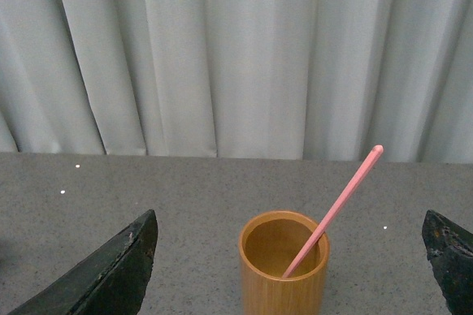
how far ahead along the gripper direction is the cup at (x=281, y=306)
9.4 centimeters
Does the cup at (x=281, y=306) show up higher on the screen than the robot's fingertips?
no
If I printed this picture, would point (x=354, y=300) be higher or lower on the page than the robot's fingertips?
lower
